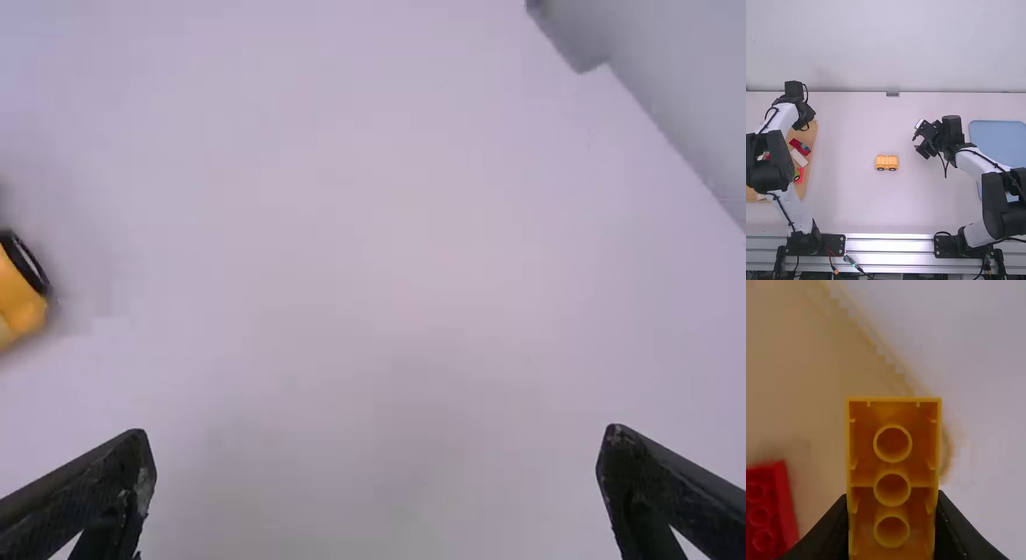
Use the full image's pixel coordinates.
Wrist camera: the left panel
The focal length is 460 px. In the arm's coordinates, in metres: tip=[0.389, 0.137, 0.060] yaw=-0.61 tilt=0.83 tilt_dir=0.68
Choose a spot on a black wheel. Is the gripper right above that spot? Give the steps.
Black wheel: at (23, 259)
Spot straight below the gripper: (307, 450)
Error right in the image ≈ -0.105 m
Error up in the image ≈ 0.062 m
Image right, in the arm's axes = (cos(yaw), sin(yaw)) = (cos(-0.61), sin(-0.61)) = (0.820, -0.573)
Image up, in the arm's axes = (-sin(yaw), cos(yaw)) = (0.573, 0.820)
Move = error right · image right + error up · image up = -0.105 · (0.820, -0.573) + 0.062 · (0.573, 0.820) = (-0.051, 0.111) m
New position = tip + move = (0.389, 0.137) + (-0.051, 0.111) = (0.338, 0.248) m
Distance to move = √((-0.051)² + 0.111²) = 0.122 m
Lined up (within 0.02 m)? 0.122 ≥ 0.02, so no
